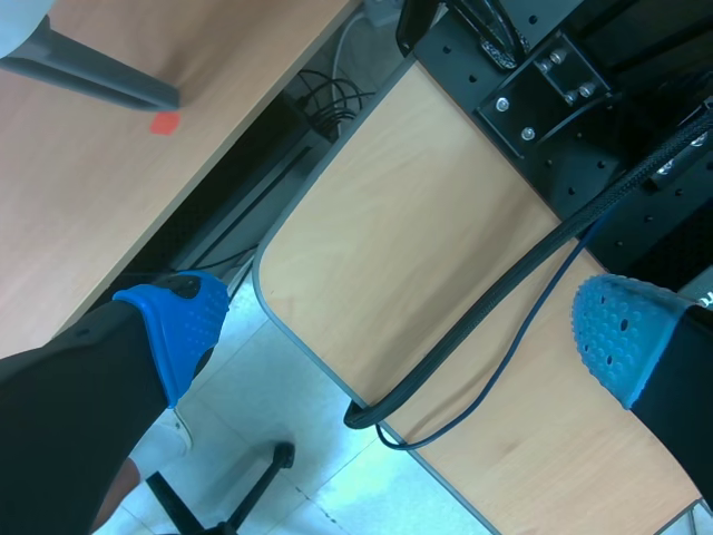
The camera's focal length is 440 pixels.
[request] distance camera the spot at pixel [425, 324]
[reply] 0.396 m
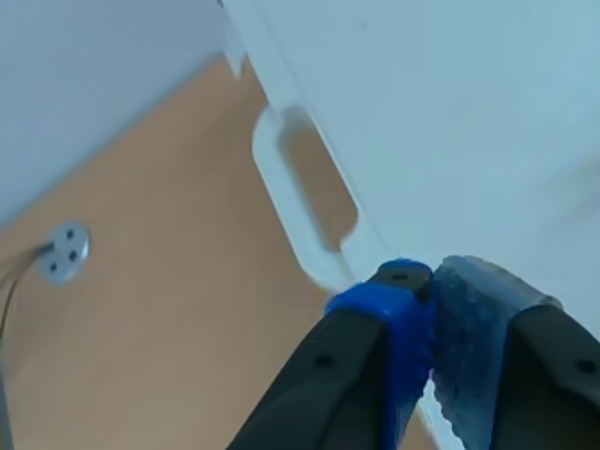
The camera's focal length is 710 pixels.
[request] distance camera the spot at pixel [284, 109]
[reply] 0.432 m
